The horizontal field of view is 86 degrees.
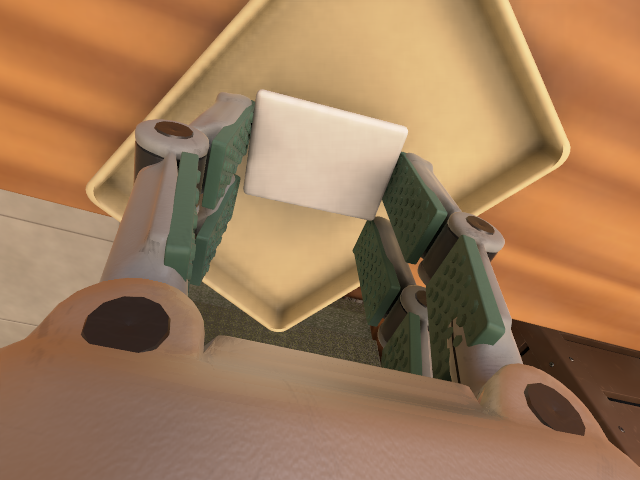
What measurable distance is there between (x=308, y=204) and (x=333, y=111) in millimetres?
37

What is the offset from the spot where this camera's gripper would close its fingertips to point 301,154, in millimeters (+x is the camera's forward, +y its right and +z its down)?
(-1, -3, -18)

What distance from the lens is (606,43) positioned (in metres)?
0.144

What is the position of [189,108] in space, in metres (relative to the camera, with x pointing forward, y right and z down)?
(0.153, -0.058, -0.058)

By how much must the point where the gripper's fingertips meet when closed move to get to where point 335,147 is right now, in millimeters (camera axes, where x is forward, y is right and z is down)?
(-3, 9, -21)

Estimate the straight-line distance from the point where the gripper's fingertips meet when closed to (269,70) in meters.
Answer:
0.063

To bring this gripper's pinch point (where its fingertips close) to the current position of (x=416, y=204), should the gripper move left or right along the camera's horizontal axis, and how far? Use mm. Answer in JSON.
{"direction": "right", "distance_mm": 34}

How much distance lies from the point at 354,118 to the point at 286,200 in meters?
0.041

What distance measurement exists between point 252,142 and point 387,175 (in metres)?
0.052

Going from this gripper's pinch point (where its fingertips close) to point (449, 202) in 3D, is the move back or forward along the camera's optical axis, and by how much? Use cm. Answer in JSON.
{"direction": "back", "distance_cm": 2.5}

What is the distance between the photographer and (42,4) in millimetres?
134

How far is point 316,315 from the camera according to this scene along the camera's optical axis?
0.653 m

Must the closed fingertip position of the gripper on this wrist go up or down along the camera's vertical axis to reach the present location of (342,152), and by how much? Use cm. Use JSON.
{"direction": "up", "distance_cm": 1.9}

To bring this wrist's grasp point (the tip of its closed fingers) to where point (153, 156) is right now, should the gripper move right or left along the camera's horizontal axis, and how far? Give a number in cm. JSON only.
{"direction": "left", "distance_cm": 3.3}

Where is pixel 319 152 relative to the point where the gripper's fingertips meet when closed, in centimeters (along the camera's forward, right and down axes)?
(-0.2, 0.3, -1.9)

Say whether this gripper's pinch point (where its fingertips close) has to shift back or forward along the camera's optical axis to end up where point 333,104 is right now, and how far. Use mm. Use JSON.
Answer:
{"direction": "forward", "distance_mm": 25}

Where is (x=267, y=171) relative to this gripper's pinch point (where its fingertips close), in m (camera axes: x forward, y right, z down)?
(0.002, -0.016, -0.013)

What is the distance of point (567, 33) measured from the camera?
14.2cm

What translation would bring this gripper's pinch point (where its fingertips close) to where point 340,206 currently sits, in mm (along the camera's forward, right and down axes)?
(11, 12, 0)

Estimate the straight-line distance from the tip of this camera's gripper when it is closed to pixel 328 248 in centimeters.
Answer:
7.3
